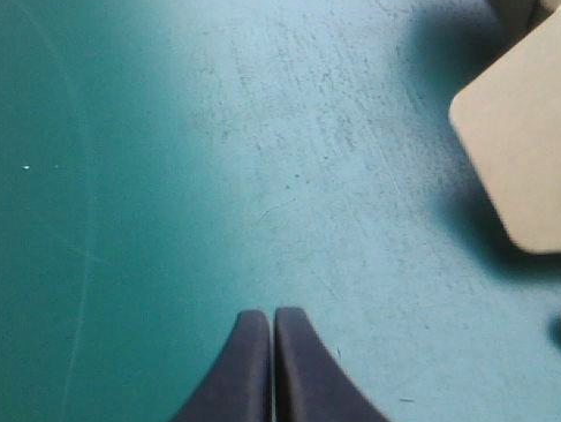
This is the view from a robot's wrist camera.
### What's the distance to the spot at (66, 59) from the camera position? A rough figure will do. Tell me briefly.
Around 57cm.

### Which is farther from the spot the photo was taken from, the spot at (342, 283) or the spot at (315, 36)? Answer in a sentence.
The spot at (315, 36) is more distant.

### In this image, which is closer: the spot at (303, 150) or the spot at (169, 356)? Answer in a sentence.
The closer one is the spot at (169, 356).

